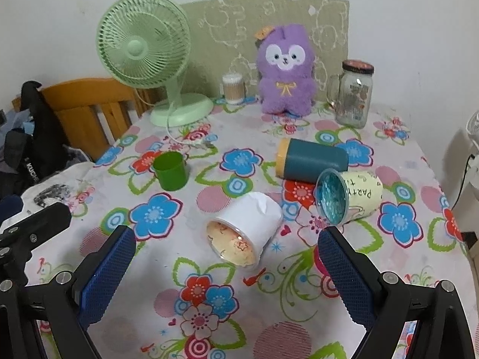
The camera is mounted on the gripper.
Work out the camera-relative left/right, up/down and forward/back move that takes the green cup near (172, 180) to the spot where the white paper cup near (231, 241) is. Give it in inches.
=> 3.6 in to the right, then 2.9 in down, then 3.0 in back
is the white paper cup near (231, 241) more than 1.6 in across
(Y/N)
=> Y
